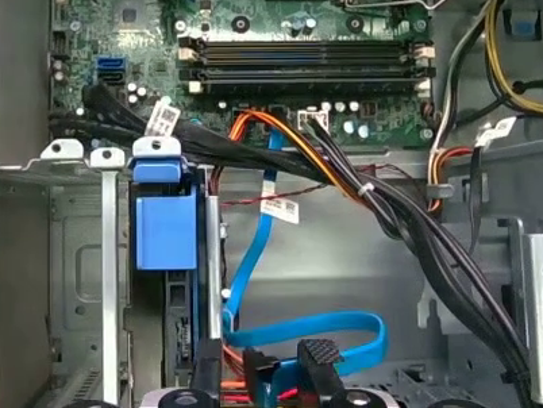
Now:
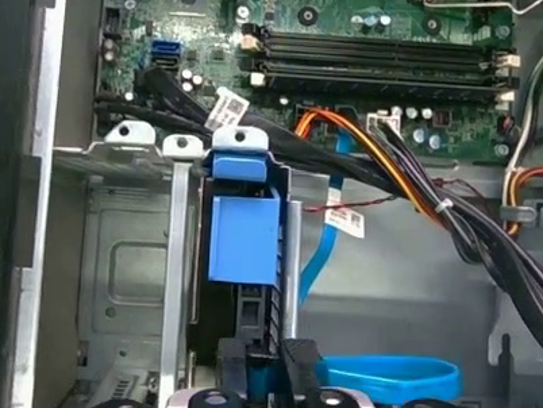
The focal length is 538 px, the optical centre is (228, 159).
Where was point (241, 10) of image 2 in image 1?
[178, 24]
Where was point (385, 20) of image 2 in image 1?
[311, 23]
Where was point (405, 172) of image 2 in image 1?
[329, 161]
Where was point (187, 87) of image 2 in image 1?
[132, 99]
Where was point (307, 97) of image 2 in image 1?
[243, 100]
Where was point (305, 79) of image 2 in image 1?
[239, 83]
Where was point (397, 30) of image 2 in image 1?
[324, 31]
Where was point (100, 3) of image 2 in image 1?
[48, 27]
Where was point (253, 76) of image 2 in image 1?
[191, 84]
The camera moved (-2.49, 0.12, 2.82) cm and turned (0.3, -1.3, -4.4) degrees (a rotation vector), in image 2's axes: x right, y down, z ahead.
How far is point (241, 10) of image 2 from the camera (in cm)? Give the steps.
In image 1: (178, 24)
Lens distortion: small
Corrected for the turn = (178, 24) rotated by (-0.3, 1.3, 4.4) degrees = (201, 24)
Disparity in x = 201 - 241 = -40 px
Pixels from centre = 201 - 228 = -27 px
Depth = (focal length * move right - pixels from centre * move ahead) / disparity = (538 * (-2.49) - (-27) * 2.82) / (-40) = (-1339.62 - (-76.14)) / (-40) = -1263.48 / (-40) = 31.6 cm
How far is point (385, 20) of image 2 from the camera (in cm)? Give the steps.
In image 1: (311, 23)
Lens distortion: small
Corrected for the turn = (311, 23) rotated by (-0.3, 1.3, 4.4) degrees = (334, 33)
Disparity in x = 334 - 385 = -51 px
Pixels from centre = 334 - 228 = 106 px
Depth = (focal length * move right - pixels from centre * move ahead) / disparity = (538 * (-2.49) - 106 * 2.82) / (-51) = (-1339.62 - 298.92) / (-51) = -1638.54 / (-51) = 32.1 cm
